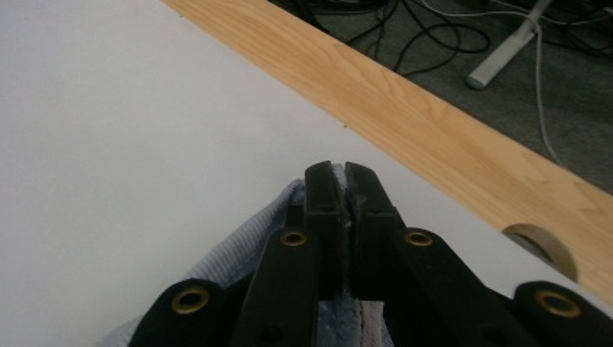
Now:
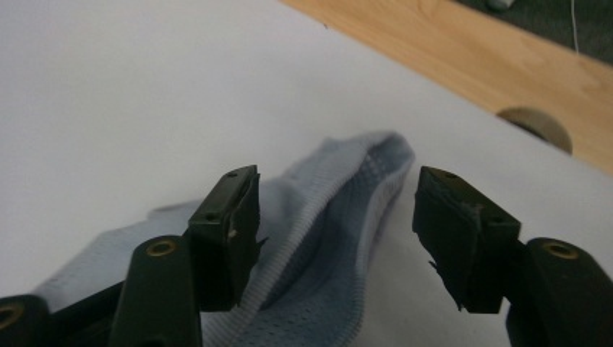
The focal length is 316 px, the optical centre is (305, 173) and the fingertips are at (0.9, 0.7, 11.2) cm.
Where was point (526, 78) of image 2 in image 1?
[530, 194]
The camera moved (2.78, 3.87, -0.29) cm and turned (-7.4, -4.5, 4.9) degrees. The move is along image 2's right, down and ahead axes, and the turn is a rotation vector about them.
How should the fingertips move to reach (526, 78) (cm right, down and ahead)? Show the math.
Match in image 1: (530, 194)
Lens distortion: small
Without the rotation = (530, 194) rotated by (7.4, 4.5, -4.9) degrees = (570, 131)
Shift in y = 131 - 78 = 53 px
Pixels from centre = 131 - 173 = -42 px
Depth = (focal length × move down - pixels from centre × move ahead) / shift = (316 × 3.87 - (-42) × (-0.29)) / 53 = (1222.92 - 12.18) / 53 = 1210.74 / 53 = 22.8 cm
Right of the camera ≈ 16.2 cm
Down from the camera ≈ -6.9 cm
Offset = (right, down, depth) - fingertips = (16.2, -6.9, 22.8) - (0.9, 0.7, 11.2) = (15.3, -7.6, 11.6) cm
Is that point where the fingertips would close? no
